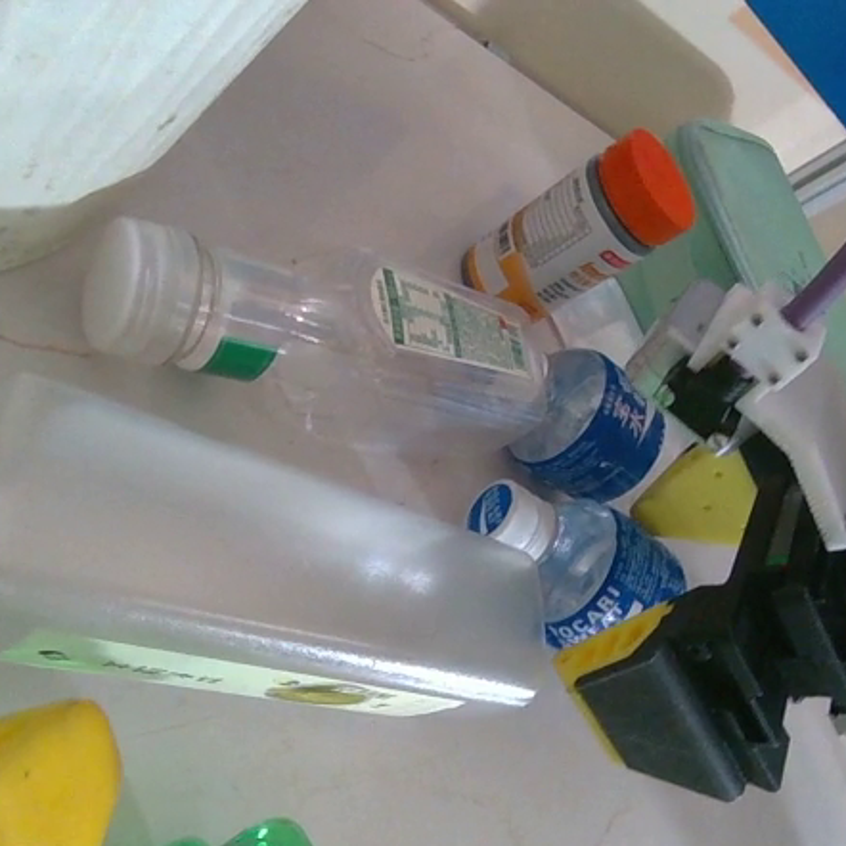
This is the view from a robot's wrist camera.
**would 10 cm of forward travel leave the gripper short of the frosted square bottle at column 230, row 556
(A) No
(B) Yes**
A

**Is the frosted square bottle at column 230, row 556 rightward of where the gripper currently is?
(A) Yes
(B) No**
B

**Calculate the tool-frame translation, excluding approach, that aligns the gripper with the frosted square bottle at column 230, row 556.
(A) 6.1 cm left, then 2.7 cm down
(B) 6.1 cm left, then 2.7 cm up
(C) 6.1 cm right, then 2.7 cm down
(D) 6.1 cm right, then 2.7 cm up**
A

